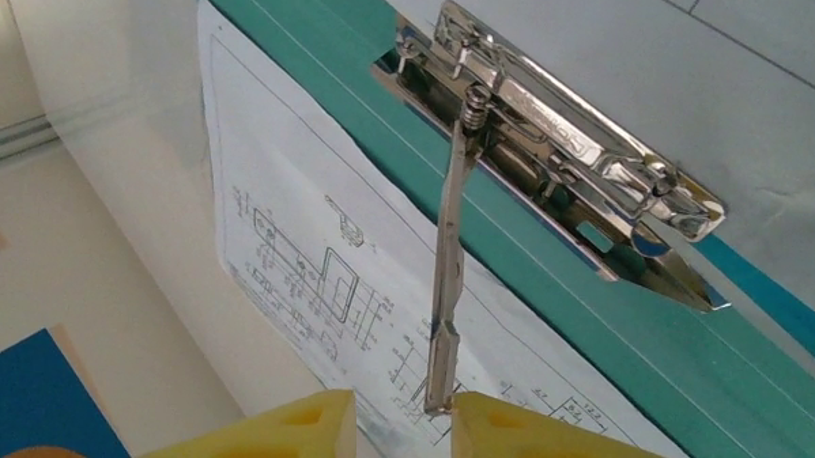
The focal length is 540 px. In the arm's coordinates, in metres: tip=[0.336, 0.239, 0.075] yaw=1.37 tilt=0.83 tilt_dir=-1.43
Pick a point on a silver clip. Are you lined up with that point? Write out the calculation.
Silver clip: at (550, 143)
Going straight down, the gripper lands at: (595, 246)
Gap right in the picture ≈ -0.017 m
Gap up in the picture ≈ 0.021 m
Picture right, in the arm's axes = (cos(yaw), sin(yaw)) = (cos(1.37), sin(1.37)) = (0.199, 0.980)
Picture up, in the arm's axes = (-sin(yaw), cos(yaw)) = (-0.980, 0.199)
Move = gap right × picture right + gap up × picture up = -0.017 × (0.199, 0.980) + 0.021 × (-0.980, 0.199) = (-0.024, -0.012) m
Target = tip + move = (0.336, 0.239) + (-0.024, -0.012) = (0.312, 0.227) m
Distance to move = √((-0.024)² + (-0.012)²) = 0.027 m
Lined up (within 0.02 m)? 0.027 ≥ 0.02, so no
